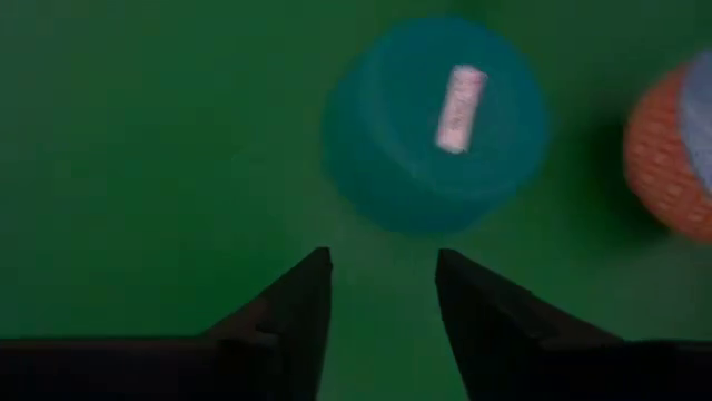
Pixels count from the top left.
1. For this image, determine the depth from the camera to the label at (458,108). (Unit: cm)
It's about 17.2 cm away.
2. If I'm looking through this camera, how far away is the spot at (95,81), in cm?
The depth is 18.1 cm.
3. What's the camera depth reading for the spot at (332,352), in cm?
Its depth is about 18.5 cm.
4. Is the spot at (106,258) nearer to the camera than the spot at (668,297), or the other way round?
The spot at (106,258) is in front.
